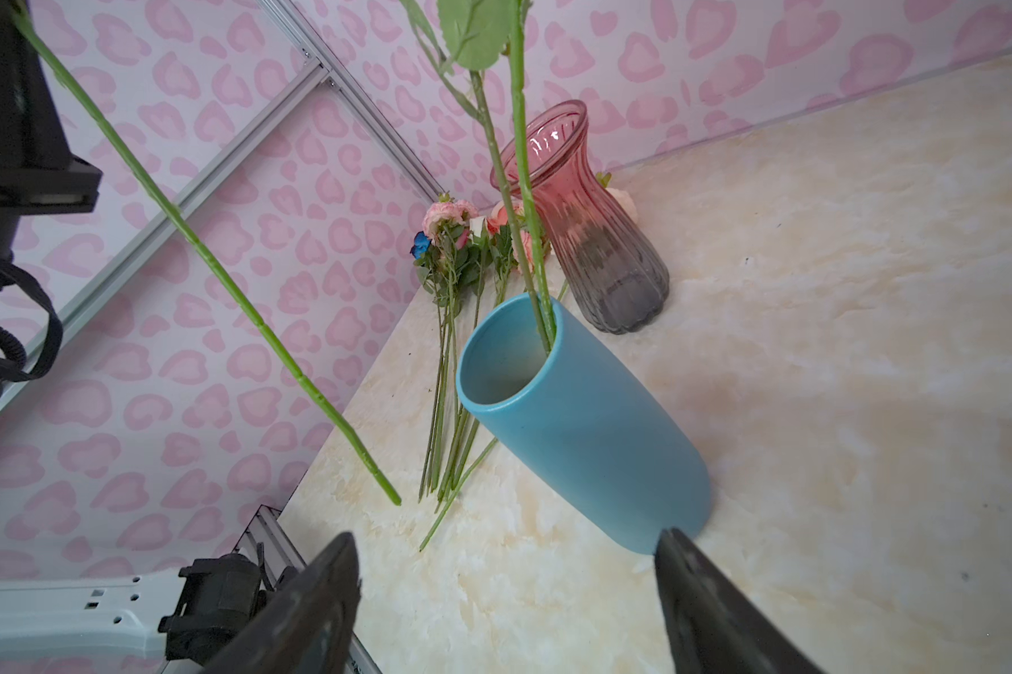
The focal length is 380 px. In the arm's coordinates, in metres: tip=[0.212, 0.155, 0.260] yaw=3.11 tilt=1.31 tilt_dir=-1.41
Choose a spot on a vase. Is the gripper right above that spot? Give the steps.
Vase: at (583, 422)
Spot straight below the gripper: (738, 663)
Error right in the image ≈ -0.003 m
Error up in the image ≈ 0.075 m
Image right, in the arm's axes = (cos(yaw), sin(yaw)) = (cos(3.11), sin(3.11)) = (-1.000, 0.032)
Image up, in the arm's axes = (-sin(yaw), cos(yaw)) = (-0.032, -1.000)
Move = error right × image right + error up × image up = -0.003 × (-1.000, 0.032) + 0.075 × (-0.032, -1.000) = (0.001, -0.075) m
Target = tip + move = (0.212, 0.155) + (0.001, -0.075) = (0.213, 0.080) m
Length of the move = √(0.001² + (-0.075)²) = 0.075 m
Lined up (within 0.02 m)? 0.075 ≥ 0.02, so no
